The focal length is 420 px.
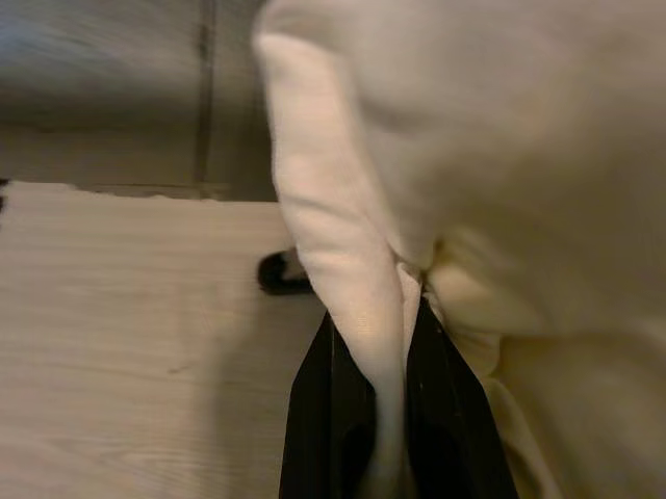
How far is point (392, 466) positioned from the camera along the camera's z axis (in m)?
0.068

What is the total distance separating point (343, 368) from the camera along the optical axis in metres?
0.072

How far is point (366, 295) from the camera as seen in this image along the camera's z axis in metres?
0.076

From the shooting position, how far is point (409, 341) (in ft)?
0.255

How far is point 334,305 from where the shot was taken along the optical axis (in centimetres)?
7.6

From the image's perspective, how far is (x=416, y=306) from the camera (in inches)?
3.19
